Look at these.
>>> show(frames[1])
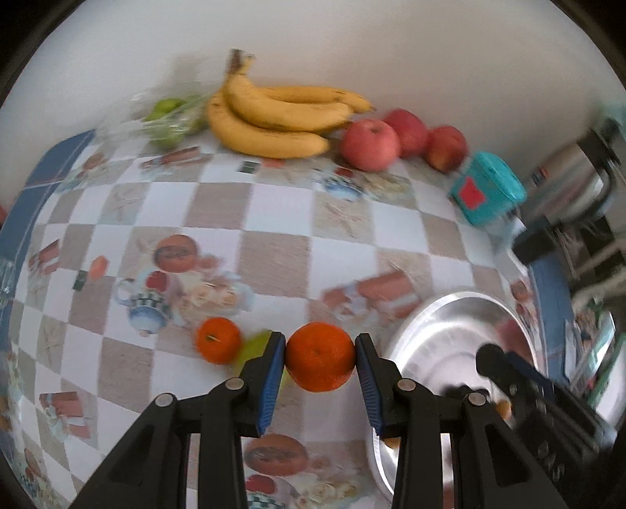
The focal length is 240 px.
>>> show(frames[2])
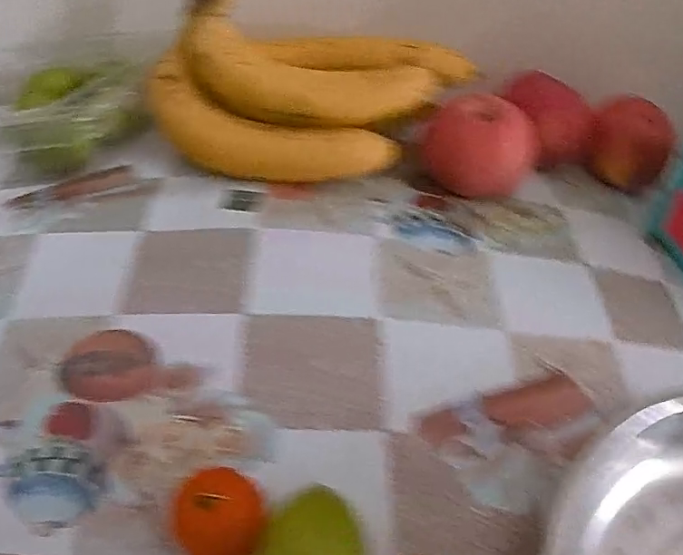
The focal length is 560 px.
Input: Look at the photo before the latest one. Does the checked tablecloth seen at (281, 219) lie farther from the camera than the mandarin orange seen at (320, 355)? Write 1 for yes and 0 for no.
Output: 1
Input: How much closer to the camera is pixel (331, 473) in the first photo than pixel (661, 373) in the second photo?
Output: 12.4 cm
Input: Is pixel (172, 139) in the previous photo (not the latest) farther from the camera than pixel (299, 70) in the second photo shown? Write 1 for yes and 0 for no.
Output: 0
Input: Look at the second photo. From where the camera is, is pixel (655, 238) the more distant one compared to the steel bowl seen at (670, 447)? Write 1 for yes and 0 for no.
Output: 1
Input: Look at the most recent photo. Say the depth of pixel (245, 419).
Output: 23.3 cm
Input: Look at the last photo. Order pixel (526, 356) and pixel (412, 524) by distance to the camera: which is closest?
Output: Pixel (412, 524)
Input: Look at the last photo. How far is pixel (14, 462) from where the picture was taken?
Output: 20.9 cm
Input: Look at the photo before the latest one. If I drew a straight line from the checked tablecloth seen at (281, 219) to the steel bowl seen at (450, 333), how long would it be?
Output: 20.8 cm
